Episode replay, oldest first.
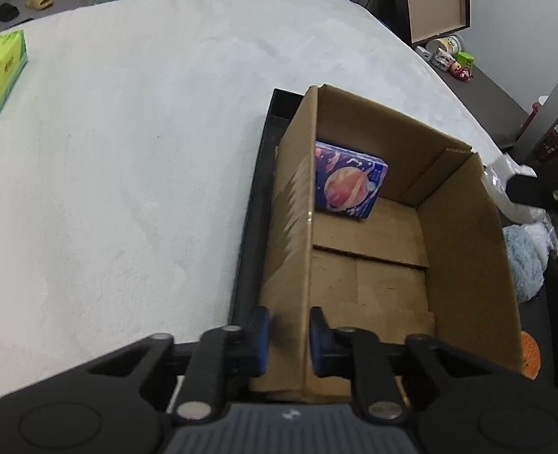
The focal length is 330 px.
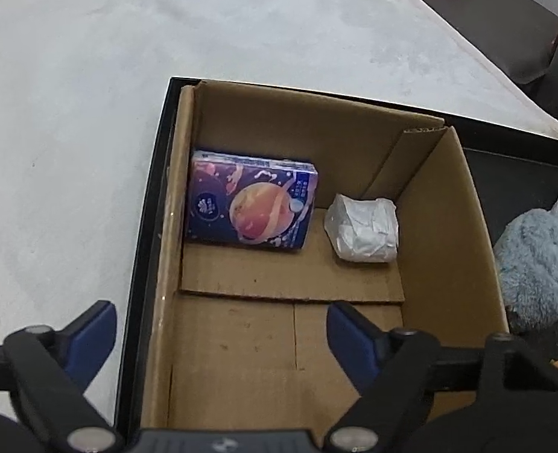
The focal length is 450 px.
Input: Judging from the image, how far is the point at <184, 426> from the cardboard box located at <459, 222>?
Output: roughly 7.2 inches
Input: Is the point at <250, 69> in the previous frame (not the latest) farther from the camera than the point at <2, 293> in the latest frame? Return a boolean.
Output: true
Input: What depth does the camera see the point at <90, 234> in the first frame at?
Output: roughly 9.0 inches
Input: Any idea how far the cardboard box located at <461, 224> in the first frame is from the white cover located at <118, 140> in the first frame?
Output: roughly 12.7 inches
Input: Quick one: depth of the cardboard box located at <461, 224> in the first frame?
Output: roughly 9.6 inches
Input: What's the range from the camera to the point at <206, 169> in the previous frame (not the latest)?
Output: roughly 11.3 inches
